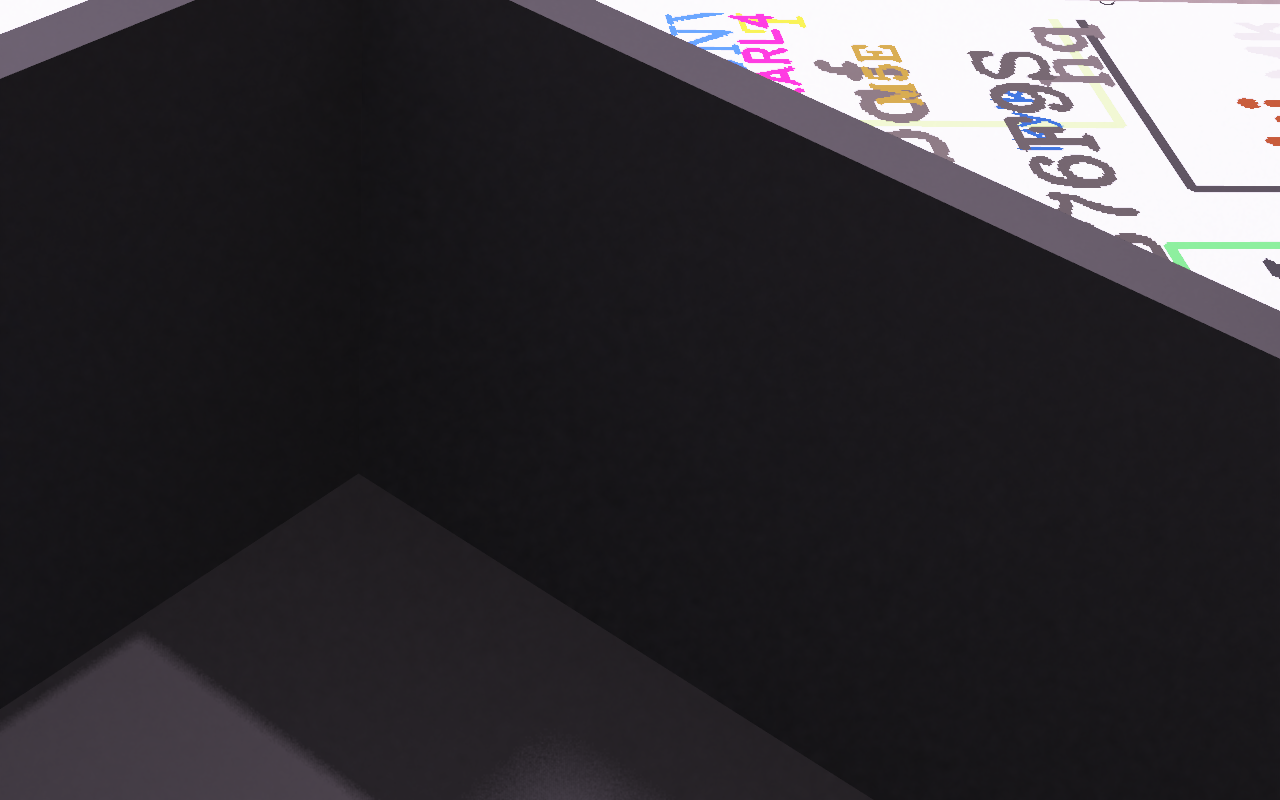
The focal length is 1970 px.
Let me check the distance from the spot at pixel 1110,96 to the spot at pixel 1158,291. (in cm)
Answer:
~31.1 centimetres
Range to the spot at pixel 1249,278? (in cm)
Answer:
~48.8 centimetres
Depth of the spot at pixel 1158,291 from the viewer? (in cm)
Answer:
~26.1 centimetres
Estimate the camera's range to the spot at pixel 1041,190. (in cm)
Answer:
~51.2 centimetres
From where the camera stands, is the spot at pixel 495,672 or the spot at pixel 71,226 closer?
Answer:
the spot at pixel 71,226
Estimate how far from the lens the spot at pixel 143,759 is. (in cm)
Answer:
~33.2 centimetres
